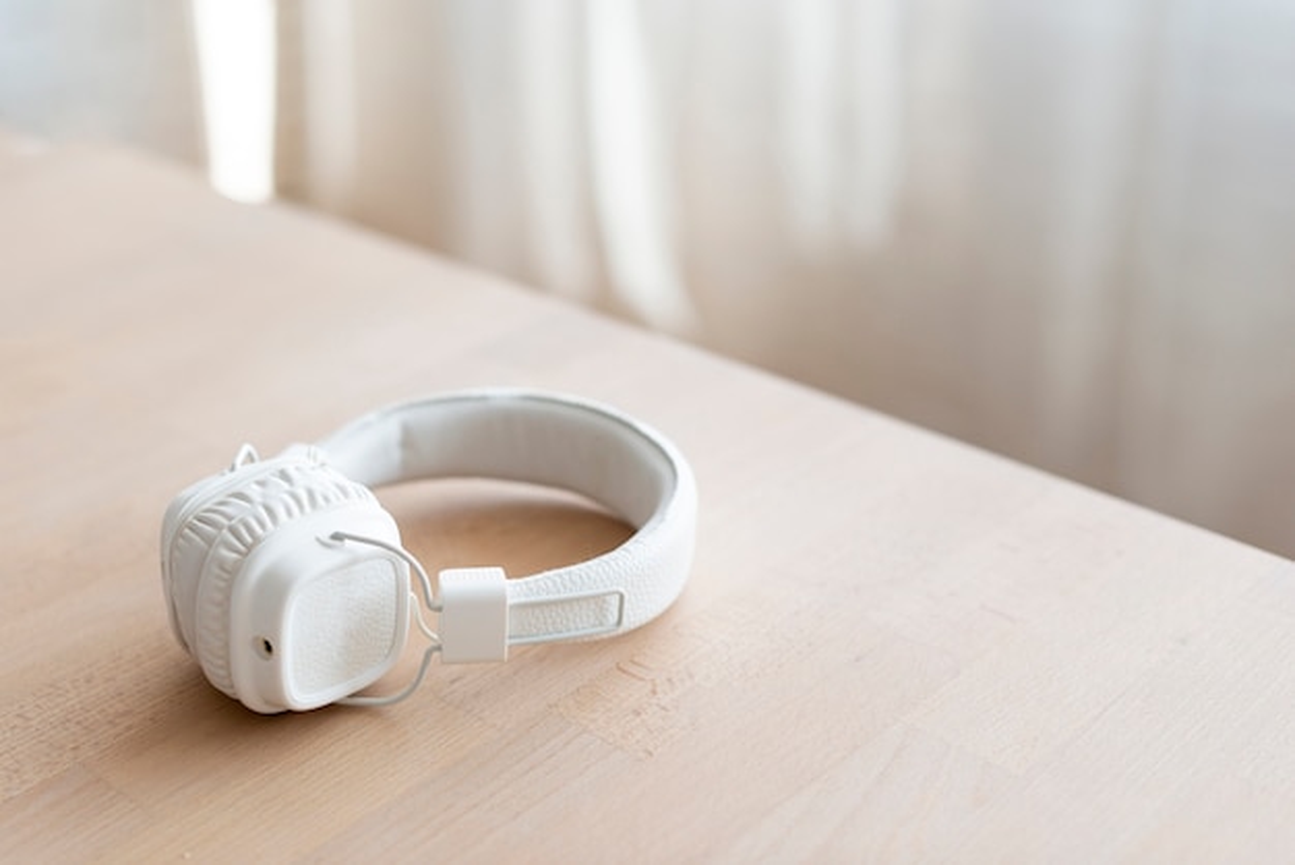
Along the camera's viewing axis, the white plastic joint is 0.792m out.
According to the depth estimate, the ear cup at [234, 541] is 0.765m from the camera.
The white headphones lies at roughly 0.774m from the camera.
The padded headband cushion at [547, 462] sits 0.911m from the camera.
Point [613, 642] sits 0.832m from the camera.
